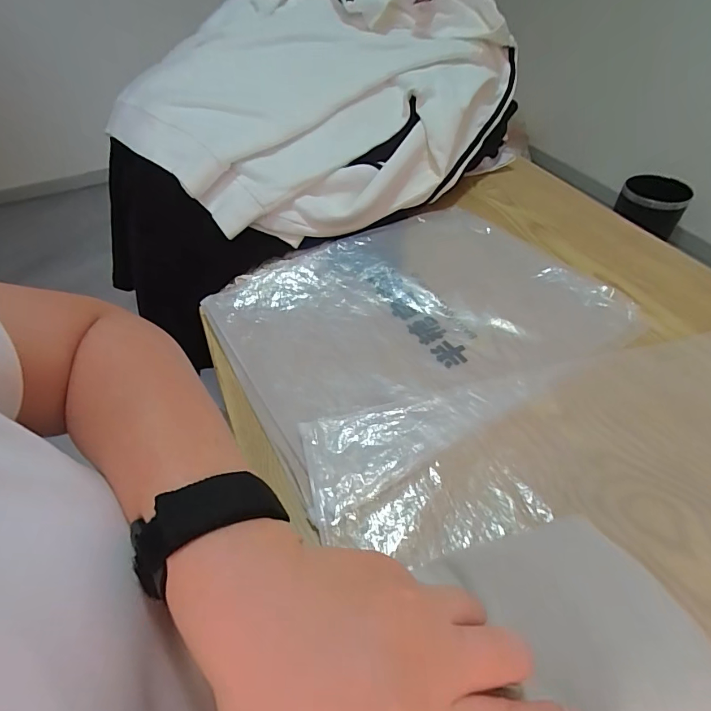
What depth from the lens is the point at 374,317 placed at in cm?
49.1

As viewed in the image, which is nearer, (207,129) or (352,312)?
(352,312)

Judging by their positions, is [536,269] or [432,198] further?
[432,198]

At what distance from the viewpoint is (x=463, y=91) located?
0.617 meters

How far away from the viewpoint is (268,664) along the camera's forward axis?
15.4cm

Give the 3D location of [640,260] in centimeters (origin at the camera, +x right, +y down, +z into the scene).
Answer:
(35.4, -11.8, 54.2)

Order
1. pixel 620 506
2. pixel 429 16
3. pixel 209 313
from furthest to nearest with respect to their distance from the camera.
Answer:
pixel 429 16
pixel 209 313
pixel 620 506

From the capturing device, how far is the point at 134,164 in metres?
0.615

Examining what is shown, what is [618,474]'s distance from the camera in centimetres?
36.2

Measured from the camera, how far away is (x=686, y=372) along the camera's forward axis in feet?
1.391

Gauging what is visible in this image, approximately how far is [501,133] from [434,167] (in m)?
0.224

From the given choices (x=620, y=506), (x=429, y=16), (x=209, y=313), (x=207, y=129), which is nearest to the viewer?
(x=620, y=506)

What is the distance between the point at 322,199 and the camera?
54.8 cm

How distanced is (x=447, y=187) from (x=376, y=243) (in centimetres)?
17.2

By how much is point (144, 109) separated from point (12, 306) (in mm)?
506

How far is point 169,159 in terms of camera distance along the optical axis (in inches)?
21.33

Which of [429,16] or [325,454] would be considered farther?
[429,16]

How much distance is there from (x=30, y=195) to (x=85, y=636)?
247.8 centimetres

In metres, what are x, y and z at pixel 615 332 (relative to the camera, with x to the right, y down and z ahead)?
(0.270, -0.024, 0.455)

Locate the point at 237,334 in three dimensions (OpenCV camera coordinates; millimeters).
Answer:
(-130, -23, 469)

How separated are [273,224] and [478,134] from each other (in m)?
0.361

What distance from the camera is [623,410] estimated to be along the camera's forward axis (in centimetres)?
39.9

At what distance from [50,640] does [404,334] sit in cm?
38.0
